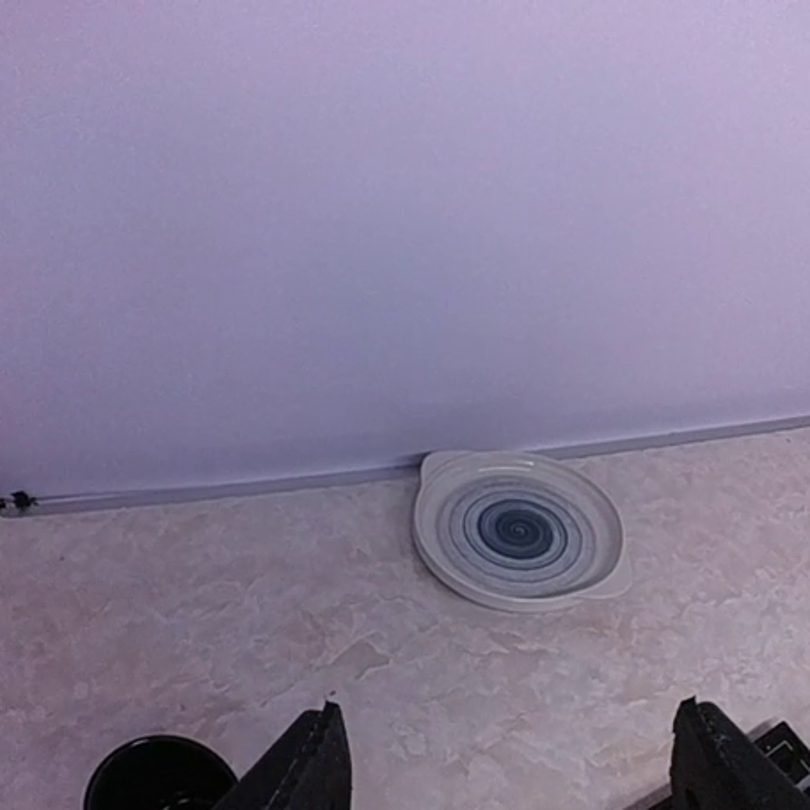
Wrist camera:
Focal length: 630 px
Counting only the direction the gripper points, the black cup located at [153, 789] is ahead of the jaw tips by 9.7 centimeters.
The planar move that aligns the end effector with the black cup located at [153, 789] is 19.8 centimeters left and 22.0 centimeters down.
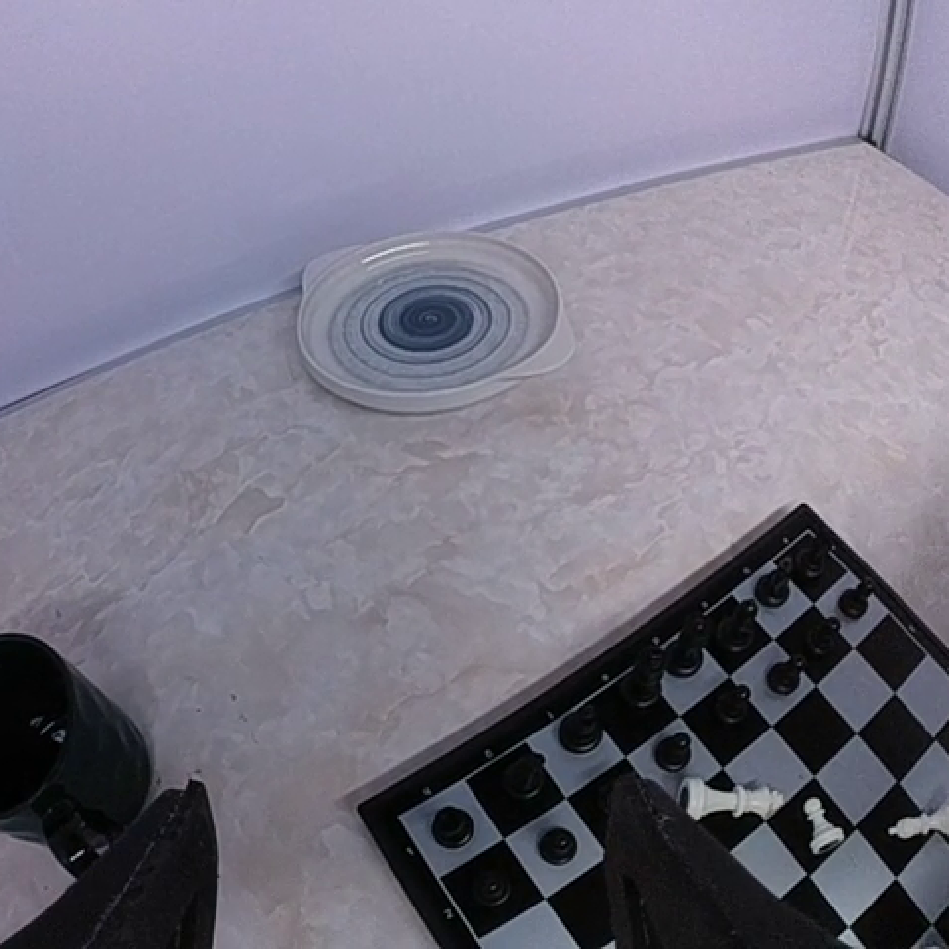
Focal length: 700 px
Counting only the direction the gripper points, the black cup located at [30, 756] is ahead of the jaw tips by 15.0 centimeters.
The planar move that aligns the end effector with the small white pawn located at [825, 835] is 17.4 centimeters right and 14.4 centimeters down.
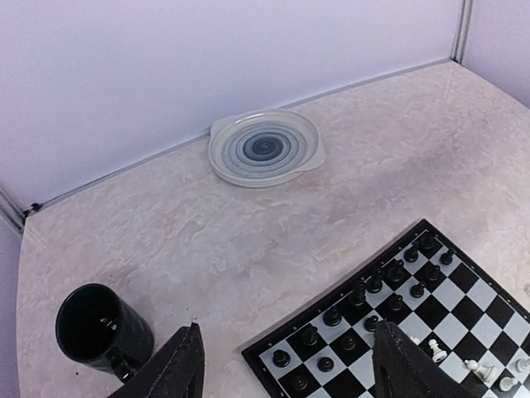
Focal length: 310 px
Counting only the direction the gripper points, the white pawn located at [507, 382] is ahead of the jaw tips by 4.5 centimeters.
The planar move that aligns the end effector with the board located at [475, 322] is 21.2 centimeters right and 17.1 centimeters down.
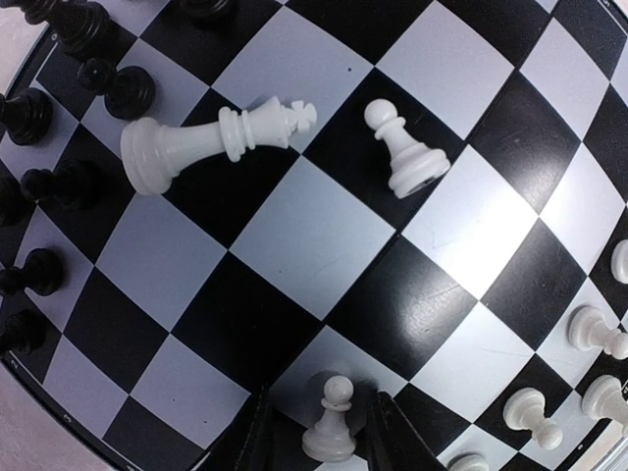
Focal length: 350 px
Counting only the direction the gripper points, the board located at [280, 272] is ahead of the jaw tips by 1.5 centimeters.
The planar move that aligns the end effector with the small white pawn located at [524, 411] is 6.6 centimeters right and 0.3 centimeters down.
